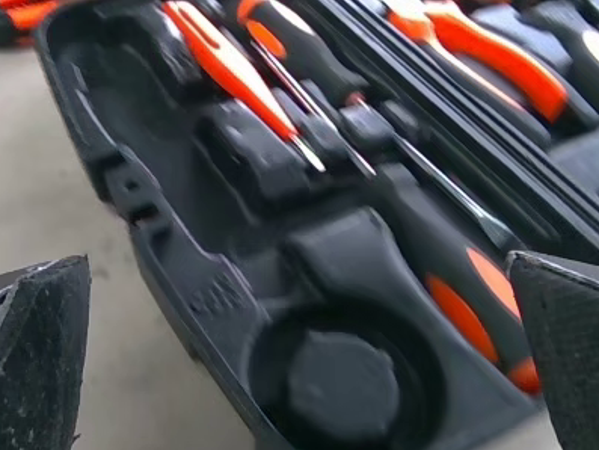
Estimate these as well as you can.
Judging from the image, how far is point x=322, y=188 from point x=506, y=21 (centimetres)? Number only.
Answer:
15.1
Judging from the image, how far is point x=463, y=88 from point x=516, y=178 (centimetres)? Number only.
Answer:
5.0
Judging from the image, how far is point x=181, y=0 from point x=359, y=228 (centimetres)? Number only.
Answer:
15.5
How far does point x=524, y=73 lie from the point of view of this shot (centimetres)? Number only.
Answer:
28.6
